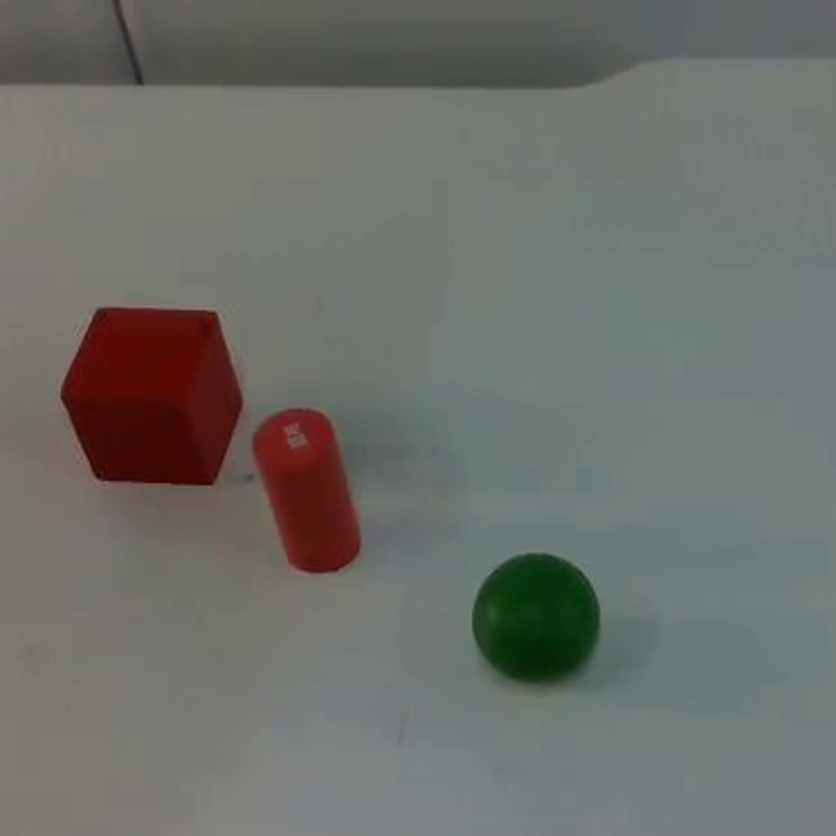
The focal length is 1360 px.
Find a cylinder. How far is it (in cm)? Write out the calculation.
Position in the image: (306, 486)
Edges: (270, 504), (347, 478)
Span in the image = √((347 − 270)² + (504 − 478)²) = 81 px
Physical span ≈ 2.8 cm
Depth = focal length × physical span ÷ span in the image = 1360 × 2.8 ÷ 81 = 47.0 cm
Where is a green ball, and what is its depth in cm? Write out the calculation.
Position in the image: (533, 614)
Edges: (535, 553), (535, 682)
Span in the image = 682 − 553 = 129 px
Physical span ≈ 4.4 cm
Depth = focal length × physical span ÷ span in the image = 1360 × 4.4 ÷ 129 = 46.4 cm
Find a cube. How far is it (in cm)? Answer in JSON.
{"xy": [149, 392], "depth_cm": 50.8}
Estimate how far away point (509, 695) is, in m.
0.474
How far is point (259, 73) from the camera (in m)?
0.764
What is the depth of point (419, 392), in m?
0.576
